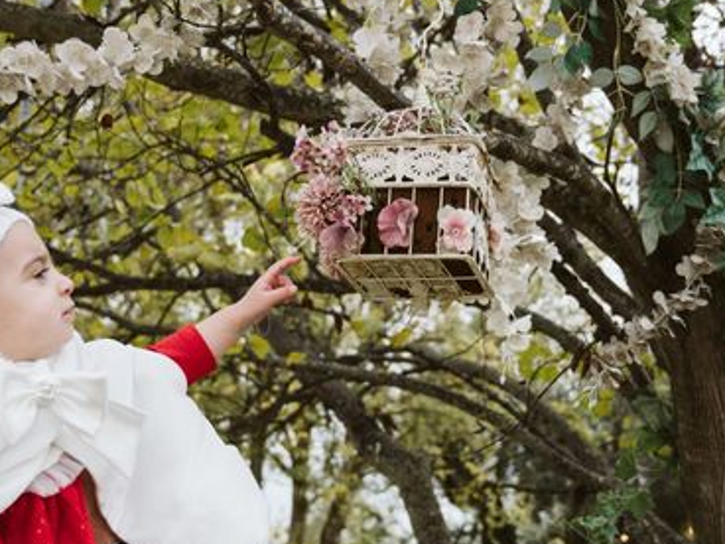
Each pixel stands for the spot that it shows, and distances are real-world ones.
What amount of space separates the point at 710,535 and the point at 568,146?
1.07m

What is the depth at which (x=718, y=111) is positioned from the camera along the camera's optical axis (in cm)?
305

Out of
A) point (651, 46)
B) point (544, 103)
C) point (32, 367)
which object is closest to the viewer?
point (32, 367)

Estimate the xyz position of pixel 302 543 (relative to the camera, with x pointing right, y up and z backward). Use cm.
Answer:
(-66, -297, -1401)

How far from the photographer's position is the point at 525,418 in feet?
13.7

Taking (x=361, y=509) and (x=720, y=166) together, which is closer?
(x=720, y=166)

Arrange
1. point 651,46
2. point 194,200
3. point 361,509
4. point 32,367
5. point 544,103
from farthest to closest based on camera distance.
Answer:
point 361,509, point 194,200, point 544,103, point 651,46, point 32,367

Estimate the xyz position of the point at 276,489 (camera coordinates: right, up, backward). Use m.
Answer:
(-0.94, -2.38, -13.98)

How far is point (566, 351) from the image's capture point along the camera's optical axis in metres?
5.17

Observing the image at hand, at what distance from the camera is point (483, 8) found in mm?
3046

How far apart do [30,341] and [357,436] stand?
165 inches

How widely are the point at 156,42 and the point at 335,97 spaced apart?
793mm

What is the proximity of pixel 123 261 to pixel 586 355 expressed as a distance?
139 inches

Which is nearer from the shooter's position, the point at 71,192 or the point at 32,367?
the point at 32,367

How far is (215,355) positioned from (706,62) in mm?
1955

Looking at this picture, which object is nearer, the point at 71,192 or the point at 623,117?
the point at 623,117

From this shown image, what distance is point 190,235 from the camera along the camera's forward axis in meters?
6.10

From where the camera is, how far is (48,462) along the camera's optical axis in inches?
91.1

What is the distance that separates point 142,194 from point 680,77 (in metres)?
3.92

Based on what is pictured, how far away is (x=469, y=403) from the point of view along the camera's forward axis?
5.80 meters

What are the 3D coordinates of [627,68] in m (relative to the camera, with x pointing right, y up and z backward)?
(0.61, 0.47, -2.94)

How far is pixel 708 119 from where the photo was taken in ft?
10.0

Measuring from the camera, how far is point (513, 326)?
2.78 m
